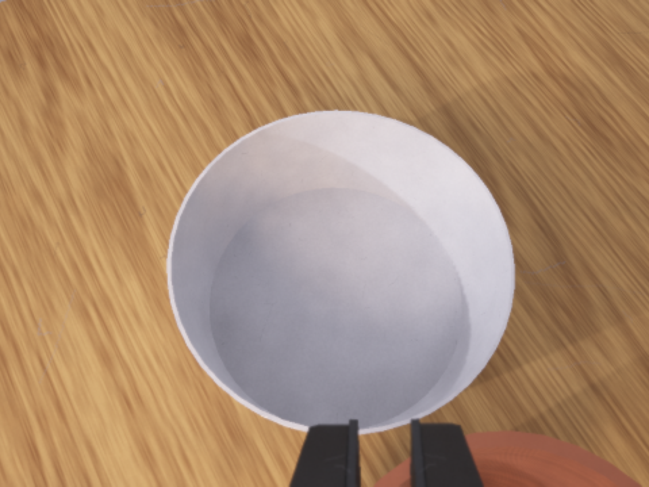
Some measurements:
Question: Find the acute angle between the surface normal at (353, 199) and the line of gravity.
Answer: 0°

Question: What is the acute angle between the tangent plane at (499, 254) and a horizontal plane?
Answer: 87°

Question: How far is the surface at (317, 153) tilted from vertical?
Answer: 5°

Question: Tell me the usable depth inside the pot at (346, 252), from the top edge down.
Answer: 4 centimeters

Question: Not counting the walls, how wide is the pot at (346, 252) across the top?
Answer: 10 centimeters

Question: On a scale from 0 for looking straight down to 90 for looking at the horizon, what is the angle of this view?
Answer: 24°

